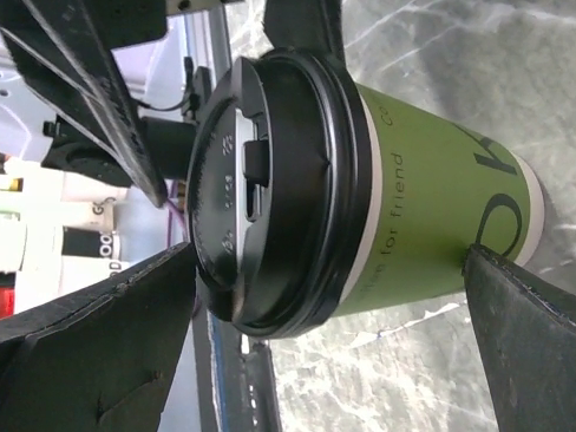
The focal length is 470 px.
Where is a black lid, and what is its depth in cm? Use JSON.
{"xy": [280, 189], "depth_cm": 10.6}
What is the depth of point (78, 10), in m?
0.134
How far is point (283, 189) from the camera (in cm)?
10.7
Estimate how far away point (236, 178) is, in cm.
12.9
